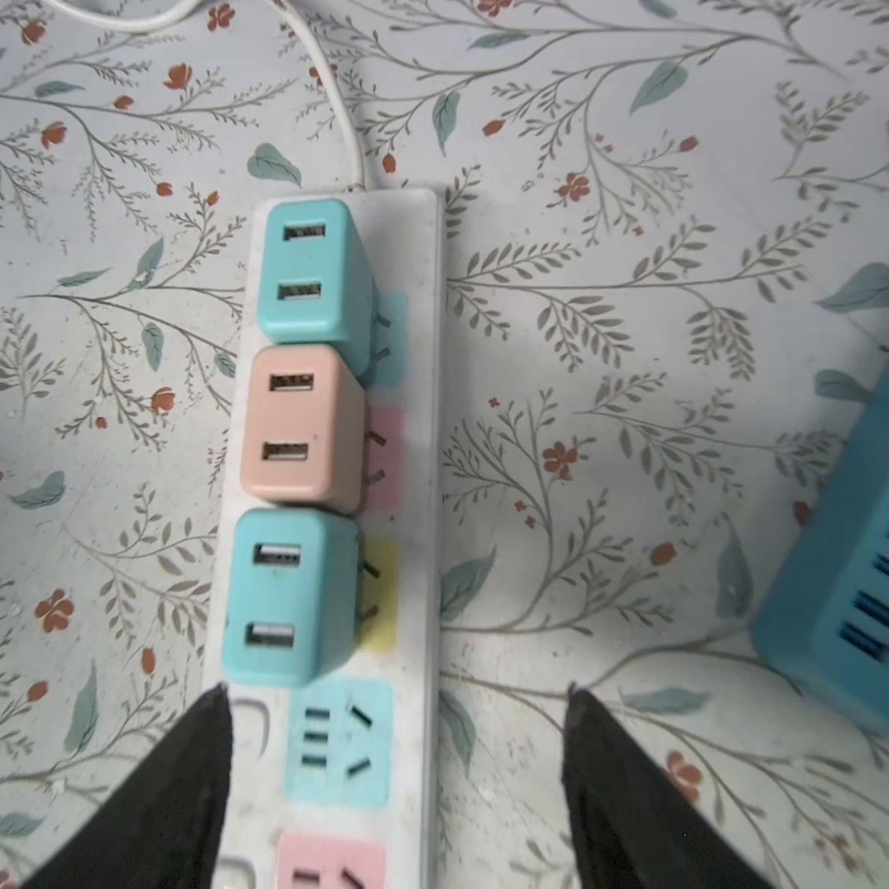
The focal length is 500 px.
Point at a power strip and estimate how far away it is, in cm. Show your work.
Location: (421, 461)
Edge pixels: (218, 536), (439, 540)
Apparent span = √((439 − 218)² + (540 − 536)²) = 221 px
True span ≈ 7.7 cm
Depth = focal length × true span ÷ apparent span = 500 × 7.7 ÷ 221 = 17.4 cm
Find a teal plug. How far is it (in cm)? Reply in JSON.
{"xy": [289, 597], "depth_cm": 12.3}
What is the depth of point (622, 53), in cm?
23.0
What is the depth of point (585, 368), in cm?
20.1
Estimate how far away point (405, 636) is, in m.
0.160
